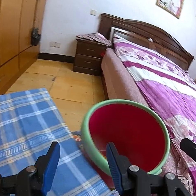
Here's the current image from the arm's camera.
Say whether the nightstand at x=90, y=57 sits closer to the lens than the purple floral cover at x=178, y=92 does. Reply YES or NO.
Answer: NO
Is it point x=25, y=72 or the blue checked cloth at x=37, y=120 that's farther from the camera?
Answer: point x=25, y=72
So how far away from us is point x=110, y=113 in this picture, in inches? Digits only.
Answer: 15.6
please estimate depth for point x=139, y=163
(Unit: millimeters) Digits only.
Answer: 375
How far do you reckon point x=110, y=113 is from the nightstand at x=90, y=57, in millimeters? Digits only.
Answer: 1515
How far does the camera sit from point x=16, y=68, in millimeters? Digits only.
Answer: 1199
